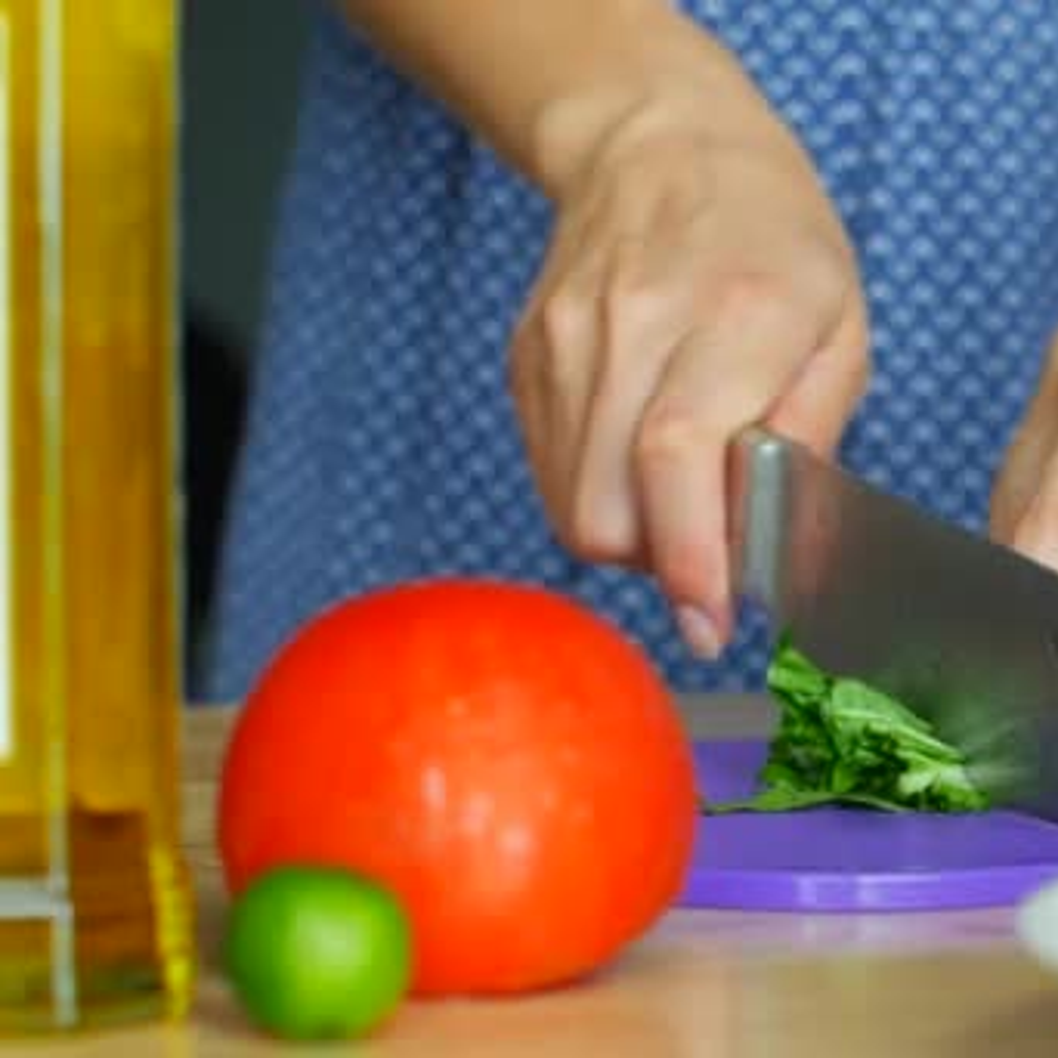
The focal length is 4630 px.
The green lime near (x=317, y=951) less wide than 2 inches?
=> yes
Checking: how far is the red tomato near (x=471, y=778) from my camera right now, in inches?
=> 37.3 inches.
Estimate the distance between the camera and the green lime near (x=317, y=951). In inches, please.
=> Roughly 35.7 inches.
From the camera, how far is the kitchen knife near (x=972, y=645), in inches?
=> Estimated at 46.4 inches.
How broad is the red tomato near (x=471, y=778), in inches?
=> 3.4 inches
